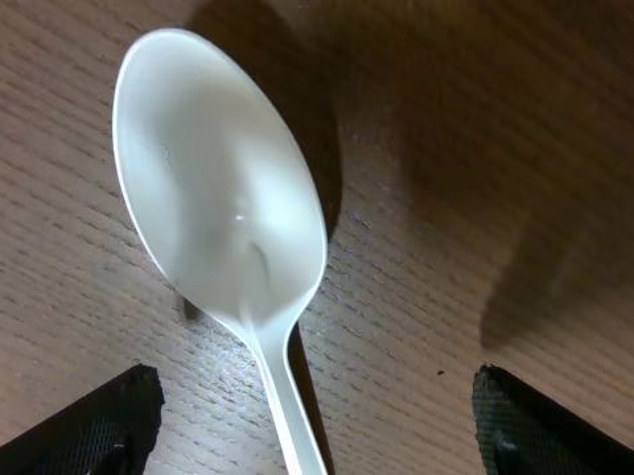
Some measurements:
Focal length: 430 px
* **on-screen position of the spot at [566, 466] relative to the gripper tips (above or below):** below
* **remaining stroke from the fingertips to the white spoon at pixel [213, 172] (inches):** 0.4
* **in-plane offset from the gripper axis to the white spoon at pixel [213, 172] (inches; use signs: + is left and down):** 0.7, -1.8
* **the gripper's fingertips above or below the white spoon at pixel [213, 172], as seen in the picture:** below
